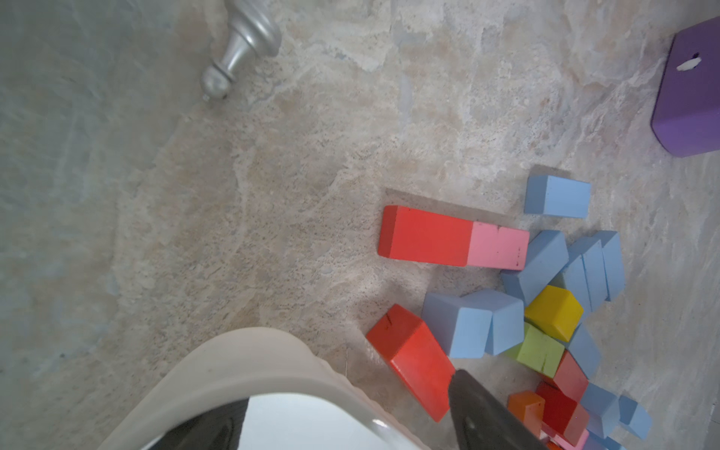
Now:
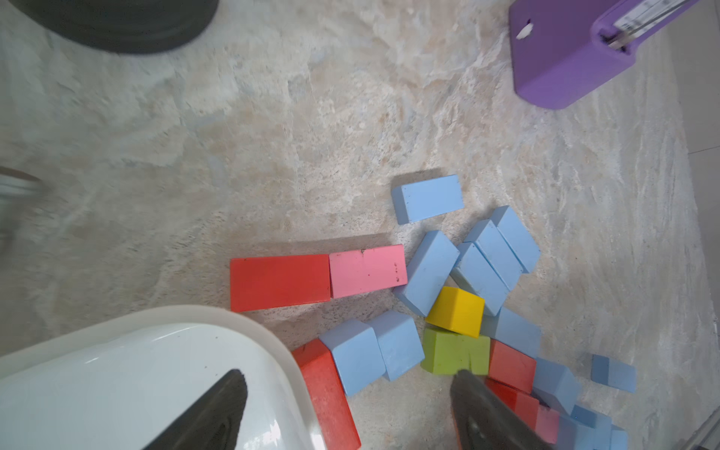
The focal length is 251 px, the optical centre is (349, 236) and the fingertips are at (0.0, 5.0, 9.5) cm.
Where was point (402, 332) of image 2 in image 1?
[511, 314]
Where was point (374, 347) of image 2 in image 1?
[489, 319]
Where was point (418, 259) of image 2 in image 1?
[534, 252]
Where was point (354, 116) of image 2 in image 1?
[523, 89]
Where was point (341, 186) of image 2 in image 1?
[492, 155]
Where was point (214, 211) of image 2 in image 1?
[391, 134]
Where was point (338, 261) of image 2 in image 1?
[478, 230]
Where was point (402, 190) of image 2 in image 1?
[548, 180]
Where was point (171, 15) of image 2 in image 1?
out of view
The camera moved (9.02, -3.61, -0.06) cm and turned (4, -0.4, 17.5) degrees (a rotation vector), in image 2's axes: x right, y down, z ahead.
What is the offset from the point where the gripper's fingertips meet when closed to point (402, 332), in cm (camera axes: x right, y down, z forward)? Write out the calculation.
Match in image 1: (511, 314)
Lens distortion: small
Without the rotation = (511, 314) rotated by (-4, 0.4, -17.5) degrees = (535, 279)
Disparity in x = 535 - 402 = 133 px
Pixels from centre = 535 - 349 = 186 px
Depth = (focal length * move right - pixels from centre * move ahead) / disparity = (251 * 9.02 - 186 * (-0.06)) / 133 = (2264.02 - (-11.16)) / 133 = 2275.18 / 133 = 17.1 cm
Right of the camera: about 3.6 cm
Down from the camera: about 6.2 cm
Offset = (right, down, depth) - fingertips = (3.6, 6.2, 17.1) - (0.0, 5.0, 9.5) = (3.6, 1.2, 7.6) cm
Between the fingers? no
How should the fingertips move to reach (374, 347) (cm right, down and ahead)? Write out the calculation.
Match in image 1: (489, 319)
Lens distortion: small
Without the rotation = (489, 319) rotated by (-4, 0.4, -17.5) degrees = (516, 291)
Disparity in x = 516 - 374 = 142 px
Pixels from centre = 516 - 349 = 167 px
Depth = (focal length * move right - pixels from centre * move ahead) / disparity = (251 * 9.02 - 167 * (-0.06)) / 142 = (2264.02 - (-10.02)) / 142 = 2274.04 / 142 = 16.0 cm
Right of the camera: about 1.6 cm
Down from the camera: about 6.6 cm
Offset = (right, down, depth) - fingertips = (1.6, 6.6, 16.0) - (0.0, 5.0, 9.5) = (1.6, 1.6, 6.5) cm
Between the fingers? no
